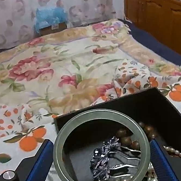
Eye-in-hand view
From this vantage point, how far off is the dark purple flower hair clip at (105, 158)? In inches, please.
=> Roughly 7in.
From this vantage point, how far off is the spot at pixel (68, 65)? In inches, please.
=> Roughly 35in.
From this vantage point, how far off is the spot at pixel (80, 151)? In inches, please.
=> Roughly 8in.
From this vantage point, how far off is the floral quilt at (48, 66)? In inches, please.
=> Roughly 36in.
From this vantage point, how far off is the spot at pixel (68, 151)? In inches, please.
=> Roughly 7in.
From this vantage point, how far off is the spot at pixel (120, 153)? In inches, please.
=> Roughly 7in.
